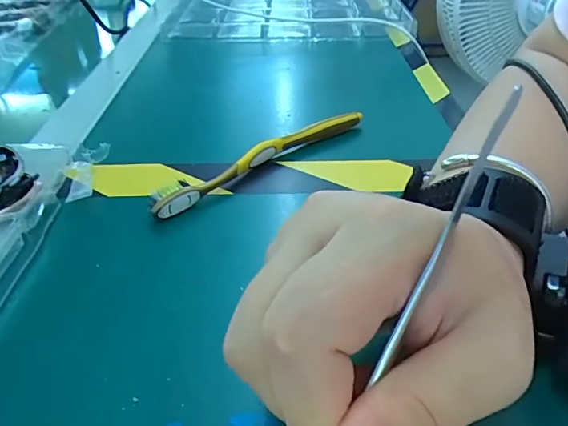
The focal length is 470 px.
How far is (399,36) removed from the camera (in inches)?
21.37

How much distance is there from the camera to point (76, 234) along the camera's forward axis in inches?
10.53

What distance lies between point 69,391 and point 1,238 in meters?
0.118

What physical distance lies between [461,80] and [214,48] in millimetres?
395

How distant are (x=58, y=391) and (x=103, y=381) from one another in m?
0.018

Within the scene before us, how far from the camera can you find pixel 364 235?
0.382 feet

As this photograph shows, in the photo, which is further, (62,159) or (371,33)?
(371,33)

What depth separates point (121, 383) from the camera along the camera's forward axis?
19.2 centimetres

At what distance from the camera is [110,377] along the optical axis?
194 millimetres

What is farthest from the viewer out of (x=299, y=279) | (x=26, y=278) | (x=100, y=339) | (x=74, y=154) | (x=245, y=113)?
(x=245, y=113)

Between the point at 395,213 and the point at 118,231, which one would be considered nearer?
the point at 395,213

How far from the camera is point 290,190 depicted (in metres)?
0.304

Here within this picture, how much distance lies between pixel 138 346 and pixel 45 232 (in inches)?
3.94

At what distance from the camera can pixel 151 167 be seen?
1.090 feet

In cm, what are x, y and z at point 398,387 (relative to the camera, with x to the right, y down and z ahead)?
(2.7, 4.1, 11.2)

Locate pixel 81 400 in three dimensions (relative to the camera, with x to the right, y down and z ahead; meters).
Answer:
(-0.080, 0.074, 0.186)

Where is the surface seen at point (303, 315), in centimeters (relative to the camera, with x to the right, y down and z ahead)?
(0.4, 2.2, 10.3)

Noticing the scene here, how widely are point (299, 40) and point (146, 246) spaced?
14.78 inches

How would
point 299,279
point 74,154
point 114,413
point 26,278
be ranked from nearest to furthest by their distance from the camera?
point 299,279 < point 114,413 < point 26,278 < point 74,154

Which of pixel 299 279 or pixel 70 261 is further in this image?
pixel 70 261

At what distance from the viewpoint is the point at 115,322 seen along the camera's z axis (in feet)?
0.728

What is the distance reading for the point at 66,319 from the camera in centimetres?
22.2
